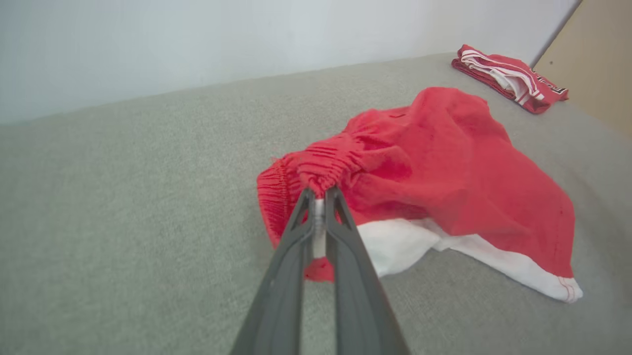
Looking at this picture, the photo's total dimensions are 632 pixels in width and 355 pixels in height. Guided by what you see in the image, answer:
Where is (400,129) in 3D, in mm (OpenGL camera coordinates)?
(58, 40, -164)

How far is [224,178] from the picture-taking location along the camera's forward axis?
0.213m

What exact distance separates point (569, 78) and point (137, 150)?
1599mm

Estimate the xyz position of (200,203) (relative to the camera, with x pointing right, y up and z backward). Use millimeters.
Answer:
(-95, -14, -194)

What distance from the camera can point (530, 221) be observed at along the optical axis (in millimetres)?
221

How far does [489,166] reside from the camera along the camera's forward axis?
22.7 cm

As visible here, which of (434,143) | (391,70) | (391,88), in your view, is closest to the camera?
(434,143)

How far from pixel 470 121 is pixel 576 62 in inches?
52.39

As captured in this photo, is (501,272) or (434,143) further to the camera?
(501,272)

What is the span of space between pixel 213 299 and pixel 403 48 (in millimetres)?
742

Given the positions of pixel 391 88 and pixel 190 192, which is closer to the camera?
pixel 190 192

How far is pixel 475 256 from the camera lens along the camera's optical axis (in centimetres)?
20.2

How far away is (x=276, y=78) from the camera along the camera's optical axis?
13.98 inches

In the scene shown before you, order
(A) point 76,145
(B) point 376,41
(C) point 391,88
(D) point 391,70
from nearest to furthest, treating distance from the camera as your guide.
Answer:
(A) point 76,145
(C) point 391,88
(D) point 391,70
(B) point 376,41

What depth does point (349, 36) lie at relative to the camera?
54.9cm

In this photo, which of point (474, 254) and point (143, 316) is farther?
point (474, 254)

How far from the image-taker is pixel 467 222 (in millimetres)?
173

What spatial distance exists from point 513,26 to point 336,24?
0.767m

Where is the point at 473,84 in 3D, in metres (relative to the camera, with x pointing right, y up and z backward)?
(0.280, 0.184, -0.417)

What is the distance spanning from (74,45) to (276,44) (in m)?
0.330

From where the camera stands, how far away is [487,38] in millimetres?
795

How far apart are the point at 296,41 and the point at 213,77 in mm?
189

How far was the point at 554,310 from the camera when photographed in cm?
19.0
